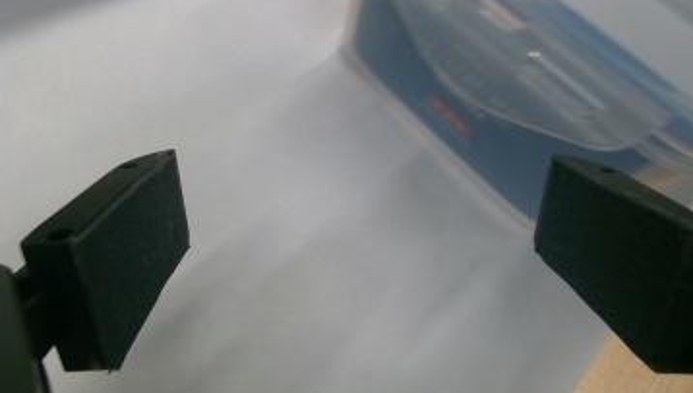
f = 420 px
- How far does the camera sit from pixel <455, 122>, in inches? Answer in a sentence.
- The z-distance from the camera to pixel <455, 122> is 5.9 in.
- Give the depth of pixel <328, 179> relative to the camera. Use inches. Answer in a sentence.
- Relative to the camera, pixel <328, 179> sits at a depth of 5.6 in.
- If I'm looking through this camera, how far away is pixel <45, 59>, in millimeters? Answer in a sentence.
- From where the picture was taken, pixel <45, 59> is about 143 mm away.
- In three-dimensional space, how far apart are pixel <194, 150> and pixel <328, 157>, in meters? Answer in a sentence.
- The Euclidean distance from pixel <194, 150> to pixel <328, 157> measures 0.045 m.
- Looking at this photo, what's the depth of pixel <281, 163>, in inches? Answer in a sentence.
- Pixel <281, 163> has a depth from the camera of 5.6 in.
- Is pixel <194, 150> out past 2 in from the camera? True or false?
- true
